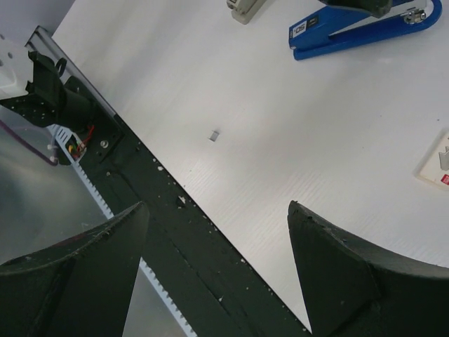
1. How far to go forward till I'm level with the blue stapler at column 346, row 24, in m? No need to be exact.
~0.24 m
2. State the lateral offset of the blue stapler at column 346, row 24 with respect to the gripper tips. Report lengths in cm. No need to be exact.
right 14 cm
